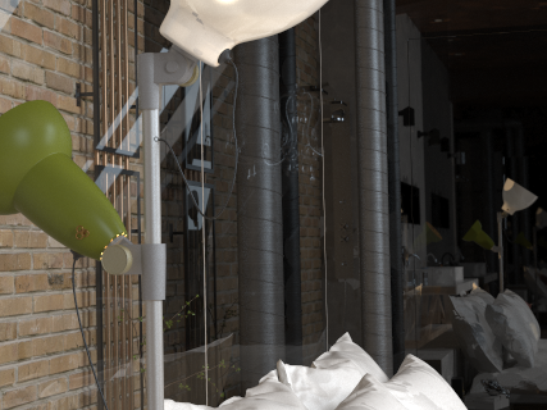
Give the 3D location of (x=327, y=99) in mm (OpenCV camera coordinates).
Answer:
(244, -479, 5140)

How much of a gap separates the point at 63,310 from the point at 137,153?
1.60ft

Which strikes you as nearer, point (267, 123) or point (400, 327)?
point (267, 123)

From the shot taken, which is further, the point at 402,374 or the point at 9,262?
the point at 402,374

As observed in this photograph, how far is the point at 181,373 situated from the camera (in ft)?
8.70

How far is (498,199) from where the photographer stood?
194 inches

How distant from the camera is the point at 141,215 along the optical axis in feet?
8.01

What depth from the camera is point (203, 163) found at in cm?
286

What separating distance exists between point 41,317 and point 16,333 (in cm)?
10

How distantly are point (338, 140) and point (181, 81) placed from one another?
3.63 metres

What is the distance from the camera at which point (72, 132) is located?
2.12 metres

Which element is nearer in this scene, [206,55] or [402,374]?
[206,55]

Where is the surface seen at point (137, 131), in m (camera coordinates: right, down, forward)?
(-0.29, -0.16, 2.43)

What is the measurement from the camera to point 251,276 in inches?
128

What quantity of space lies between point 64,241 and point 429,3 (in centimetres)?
376

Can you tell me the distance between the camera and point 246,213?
322cm

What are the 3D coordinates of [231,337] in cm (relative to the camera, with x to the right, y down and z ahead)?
(-11, 35, 304)

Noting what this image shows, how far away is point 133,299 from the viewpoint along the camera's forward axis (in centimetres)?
238

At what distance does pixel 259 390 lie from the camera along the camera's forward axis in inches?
100

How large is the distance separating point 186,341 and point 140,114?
1.89ft

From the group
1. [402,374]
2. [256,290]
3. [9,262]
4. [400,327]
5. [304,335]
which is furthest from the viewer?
[400,327]

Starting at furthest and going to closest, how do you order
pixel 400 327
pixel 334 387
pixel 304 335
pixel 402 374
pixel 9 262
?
pixel 400 327 > pixel 304 335 > pixel 402 374 > pixel 334 387 > pixel 9 262

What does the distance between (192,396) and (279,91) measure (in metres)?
1.24
